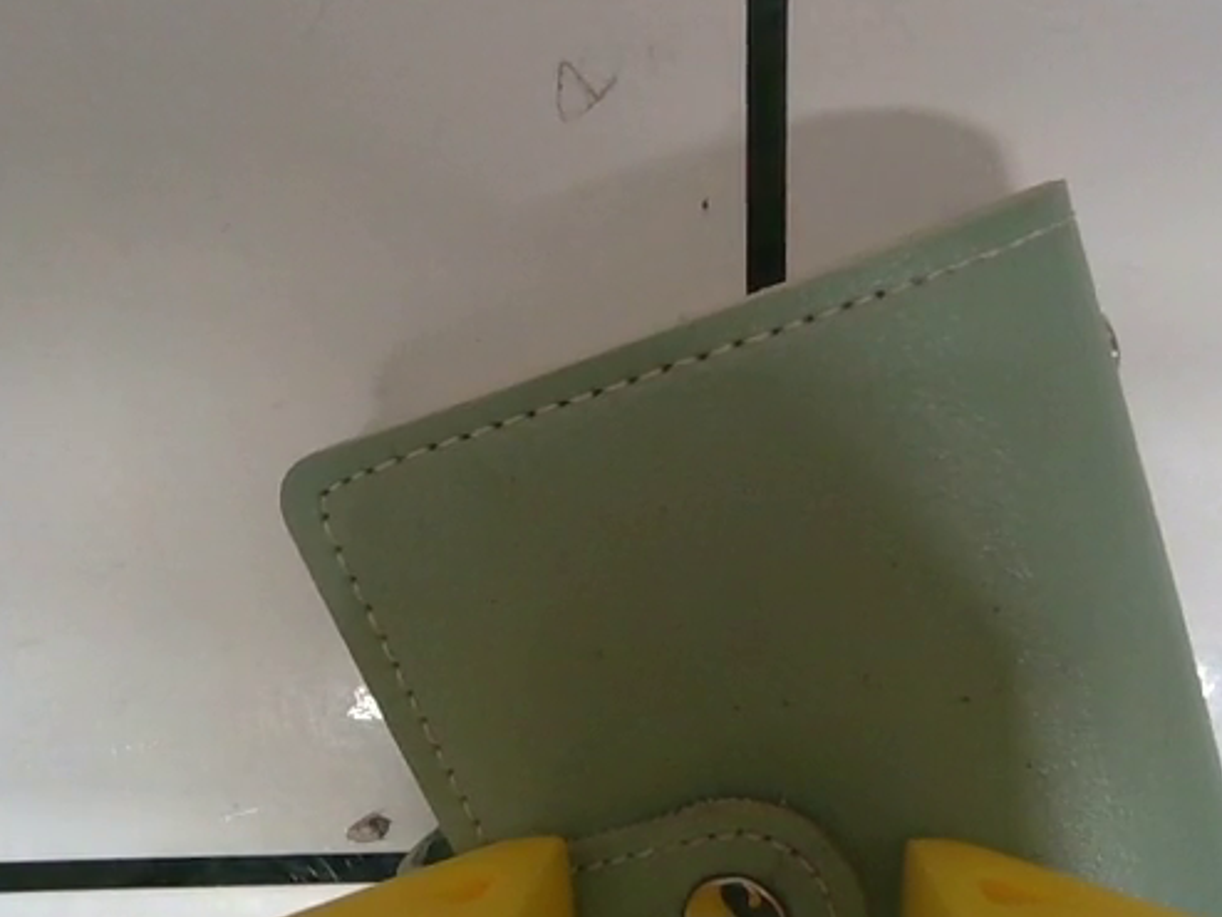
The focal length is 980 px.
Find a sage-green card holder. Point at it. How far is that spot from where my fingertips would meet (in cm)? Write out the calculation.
Where the fingertips would meet: pixel (736, 883), depth ≈ 9.4 cm
Sage-green card holder: pixel (772, 593), depth ≈ 8.4 cm
Ahead = object depth − fingertip depth = 8.4 − 9.4 = -1.0 cm
Right of the fingertips ≈ 0.3 cm
Down from the fingertips ≈ -2.8 cm
Total distance = √(ahead² + right² + down²) = √((-1.0)² + 0.3² + (-2.8)²) = 3.0 cm
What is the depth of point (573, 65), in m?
0.092
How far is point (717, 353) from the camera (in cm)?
7.9
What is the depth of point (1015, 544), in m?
0.083
